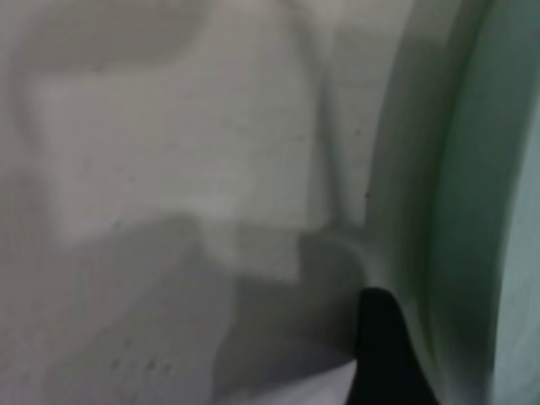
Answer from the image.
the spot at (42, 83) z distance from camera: 7.7 centimeters.
